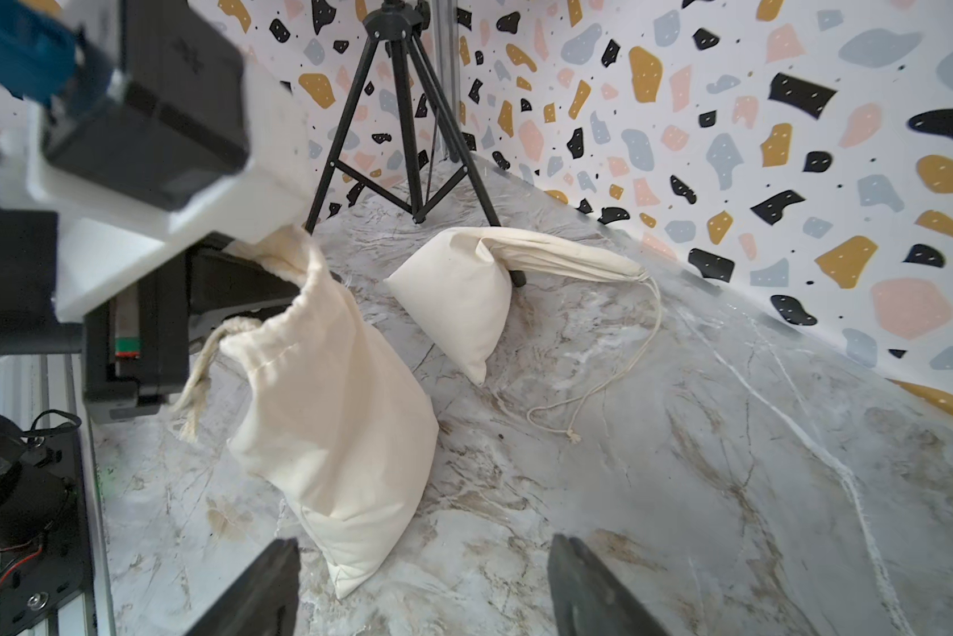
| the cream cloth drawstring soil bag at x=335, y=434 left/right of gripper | Left |
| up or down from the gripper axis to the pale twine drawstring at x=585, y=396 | Down |
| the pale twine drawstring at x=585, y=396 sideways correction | Right: 16.8 cm |
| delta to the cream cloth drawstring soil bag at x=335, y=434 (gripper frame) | Left: 5.0 cm, down: 4.5 cm and forward: 9.8 cm |
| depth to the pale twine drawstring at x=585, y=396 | 41.4 cm |
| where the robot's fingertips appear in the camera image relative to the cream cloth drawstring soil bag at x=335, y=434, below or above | Below |
